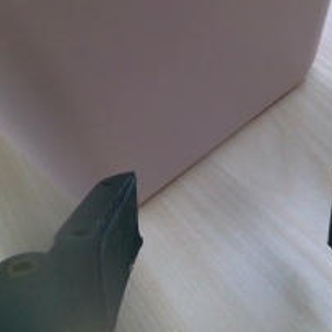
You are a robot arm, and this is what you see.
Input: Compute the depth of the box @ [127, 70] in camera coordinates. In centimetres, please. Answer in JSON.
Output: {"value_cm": 9.0}
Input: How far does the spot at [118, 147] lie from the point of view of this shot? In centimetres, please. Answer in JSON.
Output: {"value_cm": 11.2}
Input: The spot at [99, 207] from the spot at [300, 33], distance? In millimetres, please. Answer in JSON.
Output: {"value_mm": 126}
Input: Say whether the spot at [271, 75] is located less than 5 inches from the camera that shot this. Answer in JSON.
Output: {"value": false}
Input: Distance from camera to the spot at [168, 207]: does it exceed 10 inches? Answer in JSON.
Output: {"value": false}
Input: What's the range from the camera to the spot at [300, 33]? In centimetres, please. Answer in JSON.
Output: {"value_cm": 15.5}
